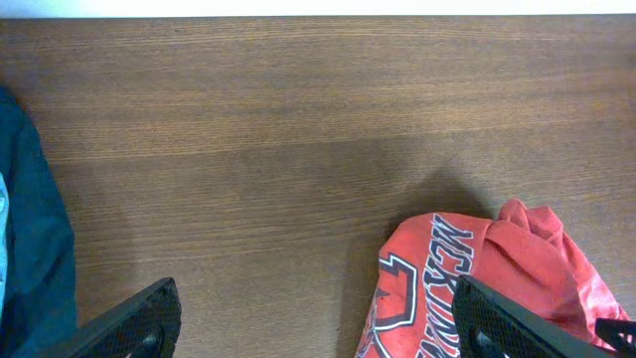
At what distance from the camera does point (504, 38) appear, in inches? 15.8
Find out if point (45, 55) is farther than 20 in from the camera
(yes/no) No
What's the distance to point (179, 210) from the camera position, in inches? 12.5
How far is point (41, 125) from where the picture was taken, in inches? 12.0
